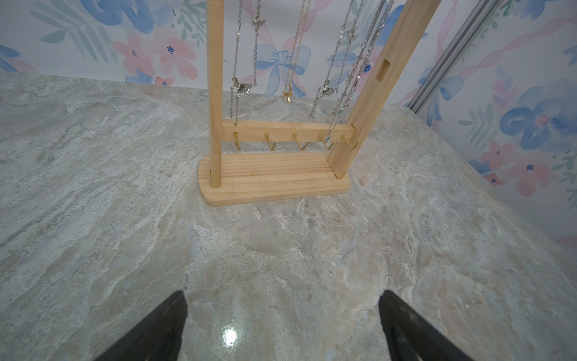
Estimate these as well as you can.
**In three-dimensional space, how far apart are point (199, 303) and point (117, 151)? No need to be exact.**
24 cm

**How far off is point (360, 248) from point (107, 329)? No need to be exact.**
29 cm

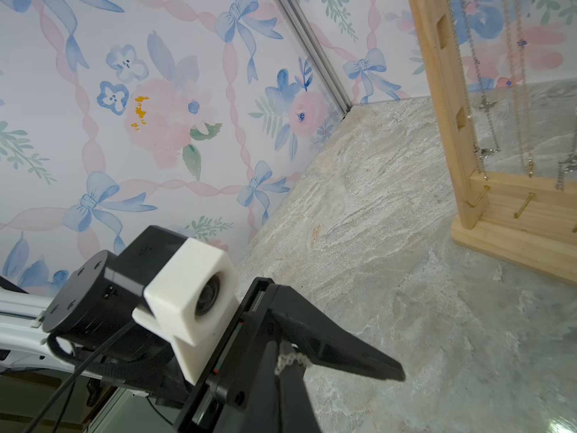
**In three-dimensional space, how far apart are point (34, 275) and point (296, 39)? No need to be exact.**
86 cm

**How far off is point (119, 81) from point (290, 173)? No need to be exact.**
49 cm

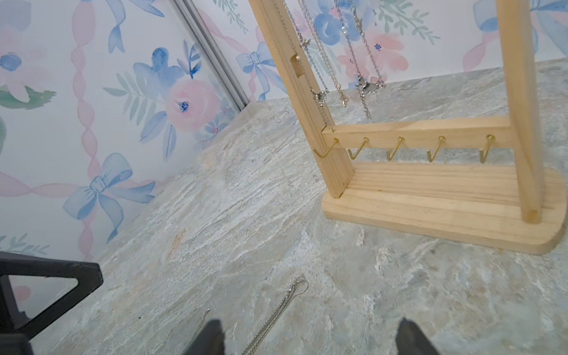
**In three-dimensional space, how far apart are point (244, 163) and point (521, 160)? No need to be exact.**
48 cm

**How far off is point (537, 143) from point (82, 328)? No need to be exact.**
60 cm

